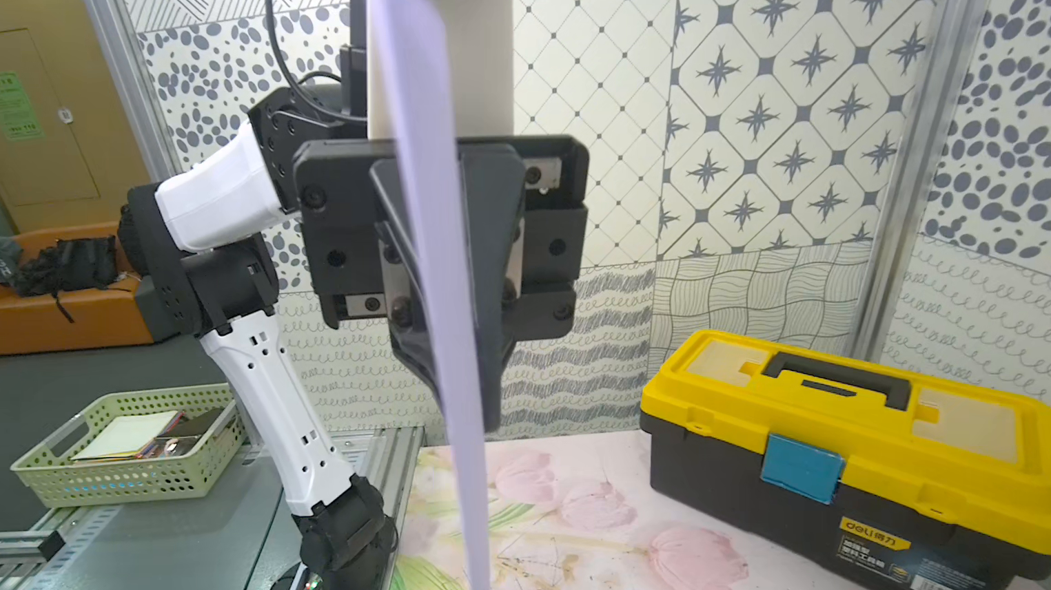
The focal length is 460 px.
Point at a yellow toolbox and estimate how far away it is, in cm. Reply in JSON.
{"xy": [899, 474], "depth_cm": 42.6}
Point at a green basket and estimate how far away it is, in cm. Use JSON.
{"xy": [95, 483], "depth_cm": 72.5}
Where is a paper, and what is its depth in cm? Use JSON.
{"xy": [408, 58], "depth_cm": 5.5}
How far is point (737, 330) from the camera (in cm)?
74.8
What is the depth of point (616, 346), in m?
0.76
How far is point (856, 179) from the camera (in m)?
0.65
